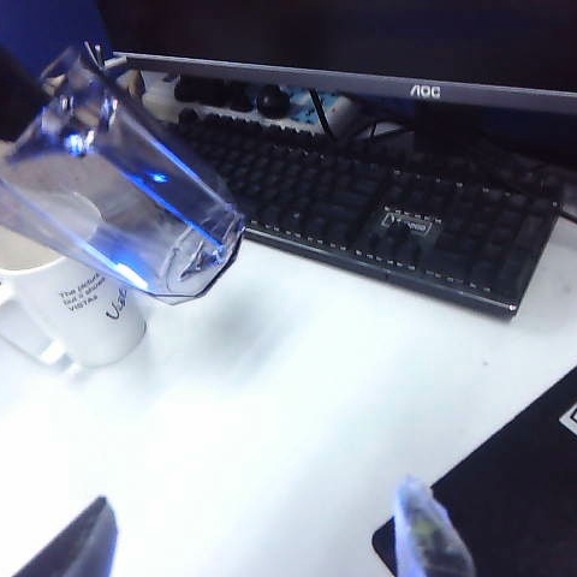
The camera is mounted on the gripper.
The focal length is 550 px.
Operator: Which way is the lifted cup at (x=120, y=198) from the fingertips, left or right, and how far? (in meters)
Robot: Left by 0.064 meters
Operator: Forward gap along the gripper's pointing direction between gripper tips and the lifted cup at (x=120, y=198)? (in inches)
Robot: 5.1 inches
